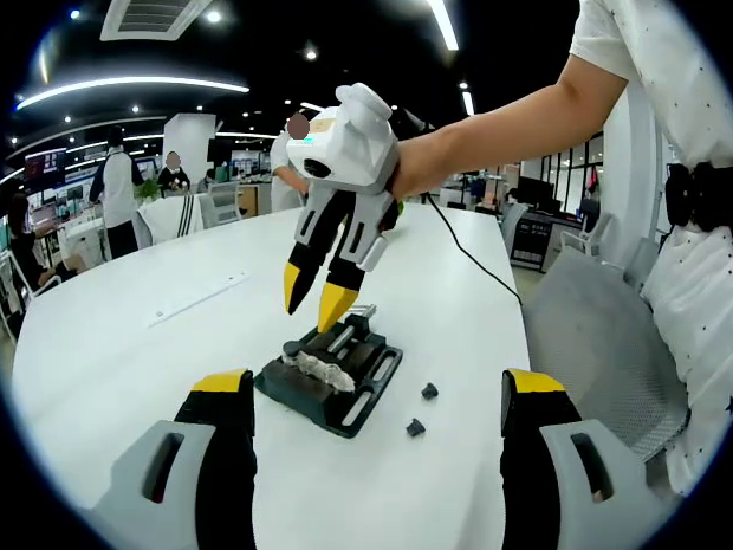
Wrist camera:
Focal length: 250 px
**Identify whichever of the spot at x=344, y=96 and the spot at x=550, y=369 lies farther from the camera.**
the spot at x=550, y=369

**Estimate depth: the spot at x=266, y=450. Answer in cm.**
about 18.6 centimetres

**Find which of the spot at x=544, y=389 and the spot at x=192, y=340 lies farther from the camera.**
the spot at x=192, y=340

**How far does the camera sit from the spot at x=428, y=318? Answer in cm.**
about 42.2 centimetres

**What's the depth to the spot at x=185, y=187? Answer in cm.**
about 305.0 centimetres

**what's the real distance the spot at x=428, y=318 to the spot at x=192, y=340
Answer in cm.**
about 39.9 centimetres

